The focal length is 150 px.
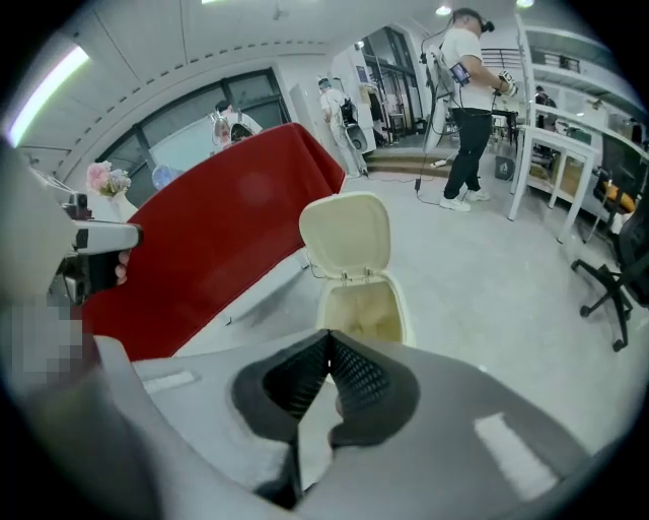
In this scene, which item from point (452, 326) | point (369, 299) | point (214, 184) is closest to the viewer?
point (214, 184)

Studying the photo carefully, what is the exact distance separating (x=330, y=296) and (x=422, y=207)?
1.36m

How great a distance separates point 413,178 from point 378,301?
2163 mm

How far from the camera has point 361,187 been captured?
2.07 metres

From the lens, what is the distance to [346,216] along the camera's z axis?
28.5cm

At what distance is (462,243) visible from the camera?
2.778ft

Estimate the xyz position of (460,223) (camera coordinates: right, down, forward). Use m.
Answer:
(1.049, -0.250, 0.979)

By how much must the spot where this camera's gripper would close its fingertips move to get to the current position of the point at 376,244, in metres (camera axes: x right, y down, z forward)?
(0.115, -0.078, 0.225)

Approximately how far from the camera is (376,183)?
2.04m

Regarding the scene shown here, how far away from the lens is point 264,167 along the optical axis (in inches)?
10.72

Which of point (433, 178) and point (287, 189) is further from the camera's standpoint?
point (433, 178)

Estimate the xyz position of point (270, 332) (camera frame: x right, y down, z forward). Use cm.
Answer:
(-33.5, 44.7, 80.8)

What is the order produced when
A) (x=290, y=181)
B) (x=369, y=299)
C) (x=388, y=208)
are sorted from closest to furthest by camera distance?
(x=290, y=181) < (x=369, y=299) < (x=388, y=208)

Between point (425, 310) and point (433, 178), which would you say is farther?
point (433, 178)

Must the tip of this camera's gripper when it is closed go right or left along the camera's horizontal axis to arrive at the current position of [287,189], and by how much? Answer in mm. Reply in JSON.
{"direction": "left", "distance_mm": 81}

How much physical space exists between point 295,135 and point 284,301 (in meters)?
0.90

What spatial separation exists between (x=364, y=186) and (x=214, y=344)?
2.41 metres

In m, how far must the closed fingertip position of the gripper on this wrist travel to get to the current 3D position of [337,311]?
0.36

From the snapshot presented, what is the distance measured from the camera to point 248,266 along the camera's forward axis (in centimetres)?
33.7

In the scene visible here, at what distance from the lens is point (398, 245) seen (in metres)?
1.03

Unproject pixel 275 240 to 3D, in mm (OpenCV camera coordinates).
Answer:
(-123, -36, 349)

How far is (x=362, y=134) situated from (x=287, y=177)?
2.51m

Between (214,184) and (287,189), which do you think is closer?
(214,184)

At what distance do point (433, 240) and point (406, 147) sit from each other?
2.90 meters

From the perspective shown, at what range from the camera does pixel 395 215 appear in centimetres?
131.5

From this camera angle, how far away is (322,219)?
0.29 m

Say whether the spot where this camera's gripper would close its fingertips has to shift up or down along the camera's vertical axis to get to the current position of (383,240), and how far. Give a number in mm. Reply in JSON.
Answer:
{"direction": "up", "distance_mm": 86}
